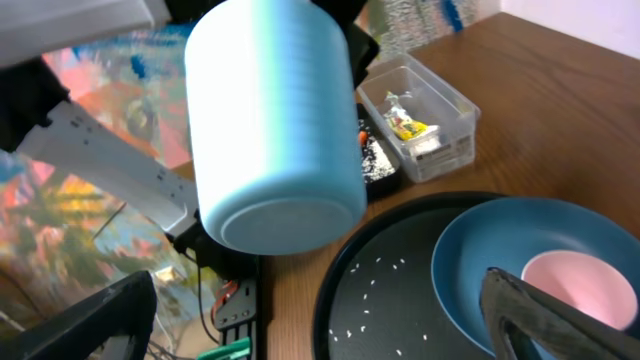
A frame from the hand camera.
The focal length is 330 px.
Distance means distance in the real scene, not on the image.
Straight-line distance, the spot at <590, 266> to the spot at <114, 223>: 1.356m.
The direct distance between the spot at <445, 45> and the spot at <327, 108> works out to 0.880m.
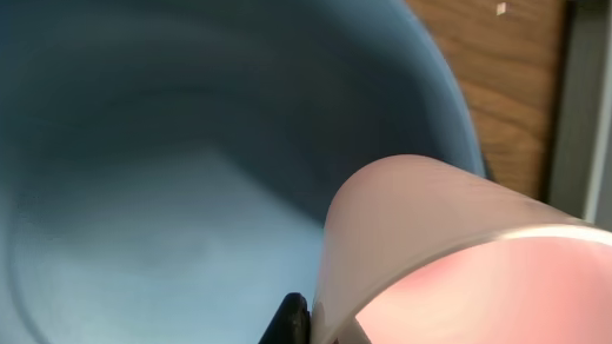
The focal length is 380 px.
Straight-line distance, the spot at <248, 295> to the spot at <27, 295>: 0.074m.
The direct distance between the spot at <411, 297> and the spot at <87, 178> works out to 0.116m.
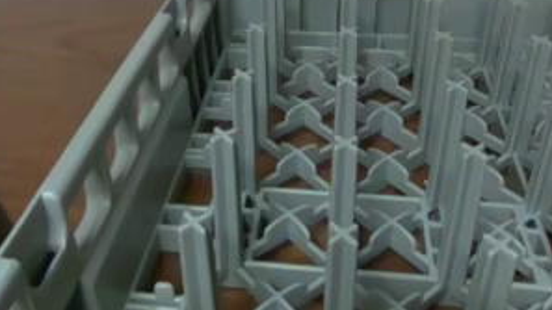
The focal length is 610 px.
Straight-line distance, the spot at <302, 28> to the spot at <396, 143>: 0.134m.
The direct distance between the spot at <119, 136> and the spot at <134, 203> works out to 0.036m.
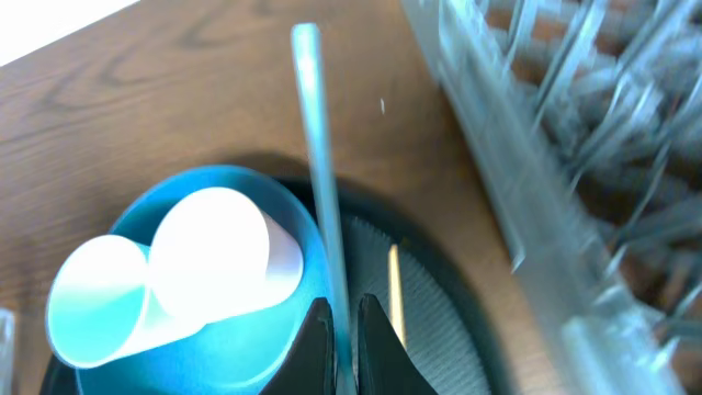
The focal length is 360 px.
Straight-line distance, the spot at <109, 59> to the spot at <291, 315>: 0.394m.
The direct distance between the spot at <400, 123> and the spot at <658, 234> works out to 0.194m.
